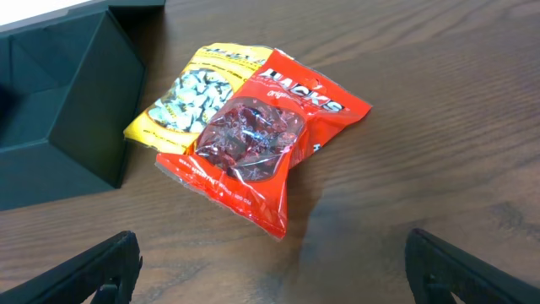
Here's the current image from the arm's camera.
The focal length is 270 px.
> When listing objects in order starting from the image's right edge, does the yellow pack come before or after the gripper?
after
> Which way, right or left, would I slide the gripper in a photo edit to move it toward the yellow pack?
left
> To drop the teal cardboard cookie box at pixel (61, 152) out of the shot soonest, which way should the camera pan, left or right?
right
